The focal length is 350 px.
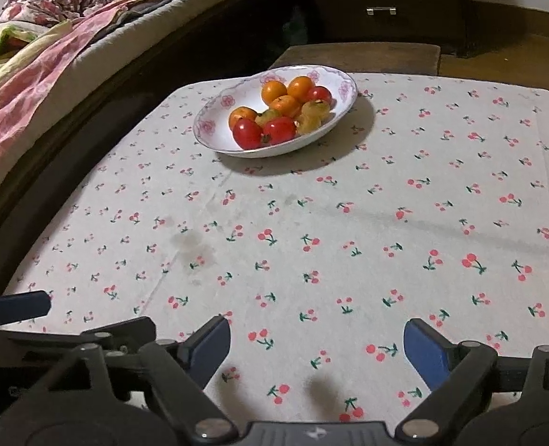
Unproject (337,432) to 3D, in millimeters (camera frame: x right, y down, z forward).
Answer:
(10, 37, 54)

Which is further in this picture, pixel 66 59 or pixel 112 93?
pixel 112 93

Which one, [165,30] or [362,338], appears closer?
[362,338]

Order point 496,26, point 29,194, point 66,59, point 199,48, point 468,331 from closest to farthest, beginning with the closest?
point 468,331
point 29,194
point 66,59
point 199,48
point 496,26

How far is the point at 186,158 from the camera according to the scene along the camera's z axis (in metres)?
0.402

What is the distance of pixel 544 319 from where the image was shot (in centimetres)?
17.1

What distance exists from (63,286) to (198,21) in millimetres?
606

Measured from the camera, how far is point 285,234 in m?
0.284

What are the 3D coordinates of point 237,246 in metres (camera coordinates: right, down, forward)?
(-0.031, 0.019, 0.291)

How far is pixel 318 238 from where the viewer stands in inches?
10.69

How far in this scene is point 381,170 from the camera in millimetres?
302

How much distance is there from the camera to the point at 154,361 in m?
0.082

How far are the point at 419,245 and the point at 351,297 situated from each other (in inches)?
2.50

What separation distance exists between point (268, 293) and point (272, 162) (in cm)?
14.9

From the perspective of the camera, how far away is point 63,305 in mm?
303

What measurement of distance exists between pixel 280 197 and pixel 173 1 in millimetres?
541

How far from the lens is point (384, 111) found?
0.365 metres

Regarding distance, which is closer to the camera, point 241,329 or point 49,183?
point 241,329

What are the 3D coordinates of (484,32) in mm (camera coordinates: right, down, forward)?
(795, -775, 1061)

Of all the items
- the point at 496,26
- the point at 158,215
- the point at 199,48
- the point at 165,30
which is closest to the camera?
the point at 158,215

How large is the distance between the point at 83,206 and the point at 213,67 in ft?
1.534

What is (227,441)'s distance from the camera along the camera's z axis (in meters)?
0.054

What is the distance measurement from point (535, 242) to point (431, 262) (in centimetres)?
8.4
